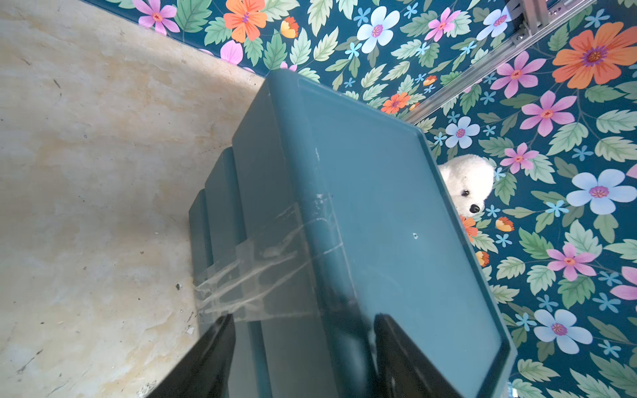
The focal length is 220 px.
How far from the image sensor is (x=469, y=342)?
151 millimetres

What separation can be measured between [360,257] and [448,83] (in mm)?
760

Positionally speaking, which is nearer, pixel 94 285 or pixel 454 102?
pixel 94 285

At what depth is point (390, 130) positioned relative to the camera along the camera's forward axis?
0.654 feet

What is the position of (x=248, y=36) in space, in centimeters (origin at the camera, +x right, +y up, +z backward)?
(-11.0, 28.6, -41.3)

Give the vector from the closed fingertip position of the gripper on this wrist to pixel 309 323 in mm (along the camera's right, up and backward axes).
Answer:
(0, 0, -3)

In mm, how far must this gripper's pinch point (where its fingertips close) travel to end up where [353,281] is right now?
27

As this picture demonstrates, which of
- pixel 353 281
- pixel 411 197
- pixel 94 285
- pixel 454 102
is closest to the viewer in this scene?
pixel 353 281

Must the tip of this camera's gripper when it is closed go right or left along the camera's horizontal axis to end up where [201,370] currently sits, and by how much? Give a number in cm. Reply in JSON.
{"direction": "left", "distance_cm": 3.2}

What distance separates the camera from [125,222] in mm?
241

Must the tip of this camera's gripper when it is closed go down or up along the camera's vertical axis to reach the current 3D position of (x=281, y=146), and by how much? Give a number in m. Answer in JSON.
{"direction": "up", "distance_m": 0.079}

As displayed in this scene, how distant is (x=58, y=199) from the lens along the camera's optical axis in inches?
8.49

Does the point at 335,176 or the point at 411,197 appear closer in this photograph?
the point at 335,176

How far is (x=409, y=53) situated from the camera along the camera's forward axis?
535 mm

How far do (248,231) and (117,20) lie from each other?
395 millimetres

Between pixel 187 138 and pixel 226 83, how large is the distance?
148 mm

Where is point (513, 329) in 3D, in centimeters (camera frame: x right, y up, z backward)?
(53.3, -31.4, -57.4)

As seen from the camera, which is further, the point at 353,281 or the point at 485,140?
the point at 485,140

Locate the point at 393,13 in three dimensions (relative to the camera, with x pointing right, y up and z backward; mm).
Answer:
(171, 351, -441)

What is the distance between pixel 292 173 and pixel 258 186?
0.121ft

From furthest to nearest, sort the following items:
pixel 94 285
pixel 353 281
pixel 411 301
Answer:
1. pixel 94 285
2. pixel 411 301
3. pixel 353 281

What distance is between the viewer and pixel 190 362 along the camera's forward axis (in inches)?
2.69

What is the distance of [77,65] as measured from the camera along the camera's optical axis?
26.9cm

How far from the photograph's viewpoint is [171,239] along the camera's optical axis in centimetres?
26.1

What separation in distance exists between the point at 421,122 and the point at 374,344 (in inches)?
32.11

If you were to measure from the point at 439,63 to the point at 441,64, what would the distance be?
10mm

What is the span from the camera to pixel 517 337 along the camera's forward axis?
1.862 ft
